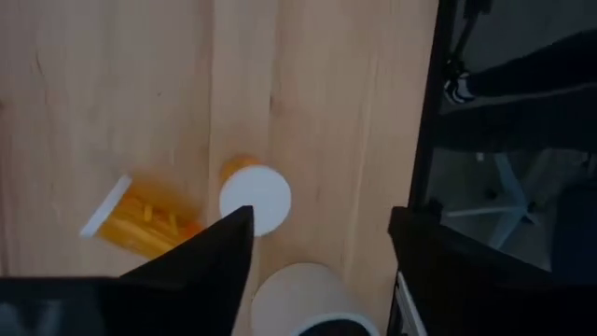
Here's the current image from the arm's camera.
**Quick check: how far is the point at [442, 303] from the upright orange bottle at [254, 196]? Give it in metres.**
roughly 0.128 m

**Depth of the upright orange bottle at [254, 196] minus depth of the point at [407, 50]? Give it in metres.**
roughly -0.085 m

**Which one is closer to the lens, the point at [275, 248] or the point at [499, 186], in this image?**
the point at [275, 248]

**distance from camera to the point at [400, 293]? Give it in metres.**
roughly 0.325 m

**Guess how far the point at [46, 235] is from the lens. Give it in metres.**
roughly 0.214 m

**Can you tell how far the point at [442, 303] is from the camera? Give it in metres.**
roughly 0.077 m

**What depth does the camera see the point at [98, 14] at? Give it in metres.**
roughly 0.197 m

